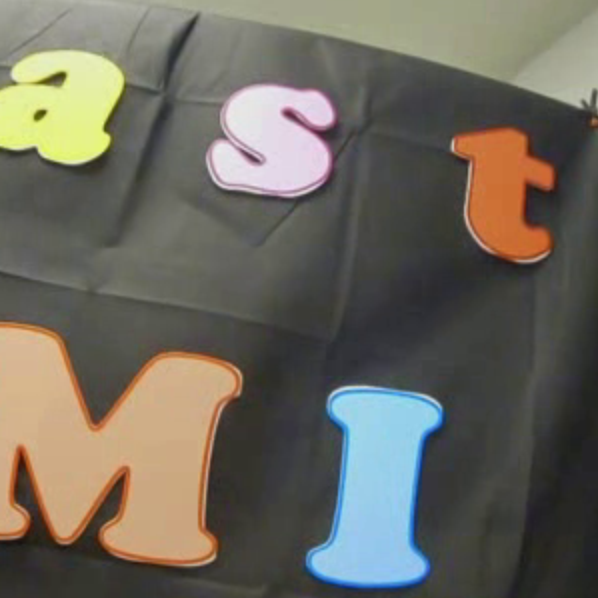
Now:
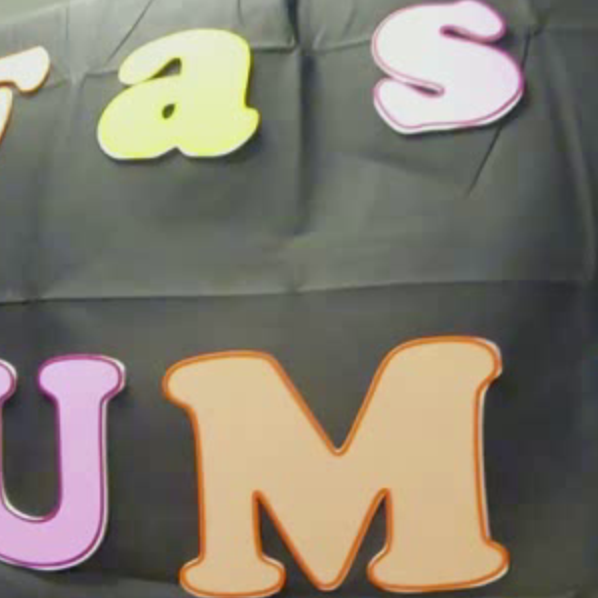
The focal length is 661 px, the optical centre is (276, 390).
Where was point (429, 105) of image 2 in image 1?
[248, 169]
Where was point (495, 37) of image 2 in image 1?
[323, 127]
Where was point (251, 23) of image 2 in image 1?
[134, 59]
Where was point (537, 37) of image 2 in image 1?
[358, 135]
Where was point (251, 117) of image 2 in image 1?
[104, 139]
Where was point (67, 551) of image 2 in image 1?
out of view
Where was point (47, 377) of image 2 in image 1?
out of view
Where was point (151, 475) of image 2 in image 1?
out of view
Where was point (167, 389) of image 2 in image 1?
out of view
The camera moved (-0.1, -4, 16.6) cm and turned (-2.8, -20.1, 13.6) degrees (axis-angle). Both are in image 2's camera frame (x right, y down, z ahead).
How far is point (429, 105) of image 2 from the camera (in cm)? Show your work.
In image 1: (248, 169)
Lens distortion: too large to triangulate
Estimated depth ≈ 72.2 cm
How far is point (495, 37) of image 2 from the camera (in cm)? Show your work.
In image 1: (323, 127)
Lens distortion: too large to triangulate
Estimated depth ≈ 72.2 cm
